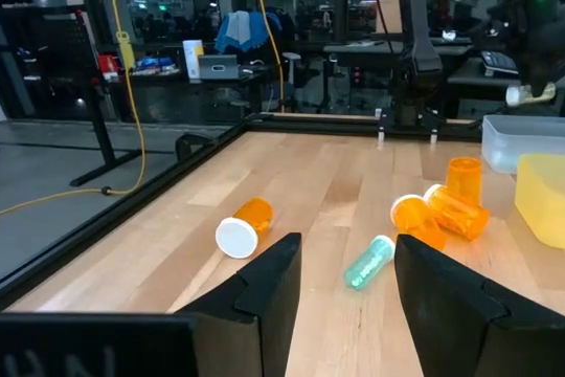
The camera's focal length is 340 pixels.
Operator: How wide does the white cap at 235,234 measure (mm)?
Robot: That'd be about 44 millimeters.
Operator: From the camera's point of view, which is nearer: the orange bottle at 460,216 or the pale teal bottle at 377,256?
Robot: The pale teal bottle, I think.
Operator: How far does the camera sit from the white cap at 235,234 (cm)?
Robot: I'd estimate 35.5 centimeters.
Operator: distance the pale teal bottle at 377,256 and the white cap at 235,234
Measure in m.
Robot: roughly 0.147 meters
